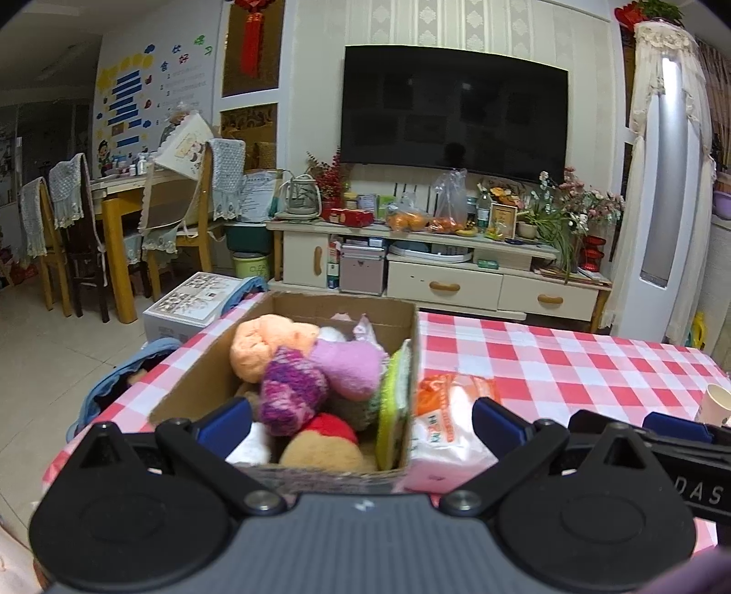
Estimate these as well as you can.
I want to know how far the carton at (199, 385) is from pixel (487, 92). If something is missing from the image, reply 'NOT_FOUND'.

1.72 meters.

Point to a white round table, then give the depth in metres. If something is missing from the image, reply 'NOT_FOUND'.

NOT_FOUND

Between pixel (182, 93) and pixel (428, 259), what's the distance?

1.89 meters.

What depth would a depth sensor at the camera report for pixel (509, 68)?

1.23 meters.

